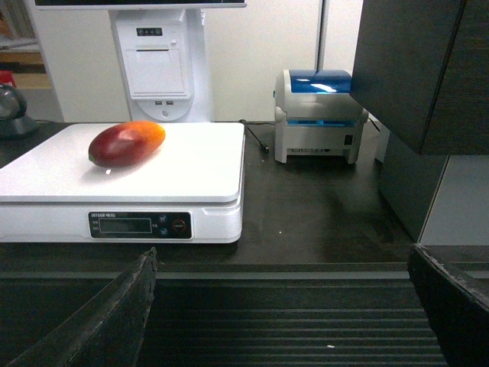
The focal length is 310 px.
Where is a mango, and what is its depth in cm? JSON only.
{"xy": [127, 143], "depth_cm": 42.0}
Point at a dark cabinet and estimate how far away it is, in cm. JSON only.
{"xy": [412, 69], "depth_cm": 32.1}
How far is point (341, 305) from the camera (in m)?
0.435
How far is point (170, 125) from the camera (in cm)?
62.0
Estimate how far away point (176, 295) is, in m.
0.421
